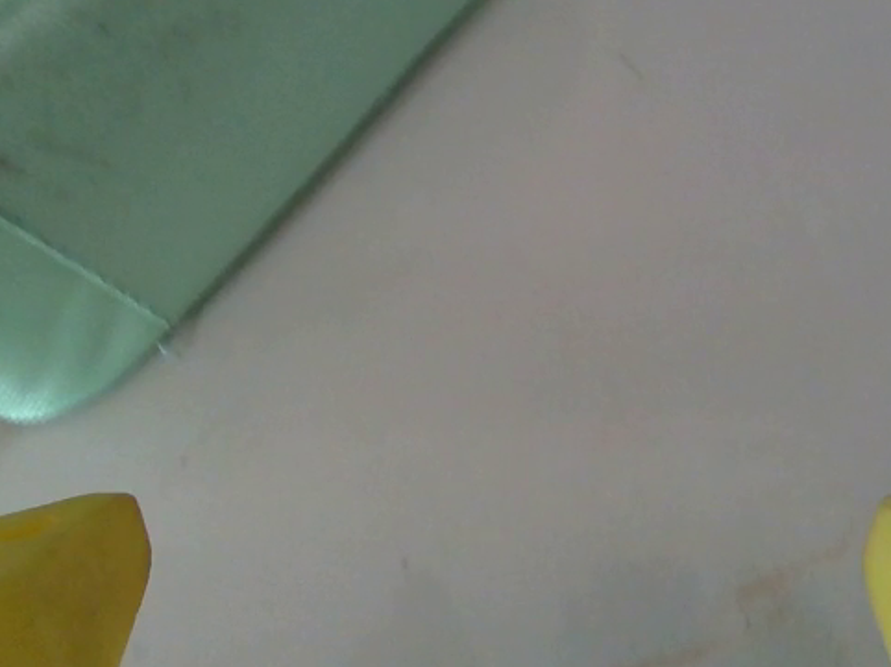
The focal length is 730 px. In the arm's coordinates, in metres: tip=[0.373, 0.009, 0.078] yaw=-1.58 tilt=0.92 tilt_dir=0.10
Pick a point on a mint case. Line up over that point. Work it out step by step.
Mint case: pixel (130, 72)
Spot straight below the gripper: (544, 565)
Error right in the image ≈ -0.079 m
Error up in the image ≈ 0.090 m
Image right, in the arm's axes = (cos(yaw), sin(yaw)) = (cos(-1.58), sin(-1.58)) = (-0.009, -1.000)
Image up, in the arm's axes = (-sin(yaw), cos(yaw)) = (1.000, -0.009)
Move = error right × image right + error up × image up = -0.079 × (-0.009, -1.000) + 0.090 × (1.000, -0.009) = (0.091, 0.078) m
New position = tip + move = (0.373, 0.009) + (0.091, 0.078) = (0.464, 0.087) m
Length of the move = √(0.091² + 0.078²) = 0.120 m
Lined up before the move (within 0.02 m)? 0.120 ≥ 0.02, so no
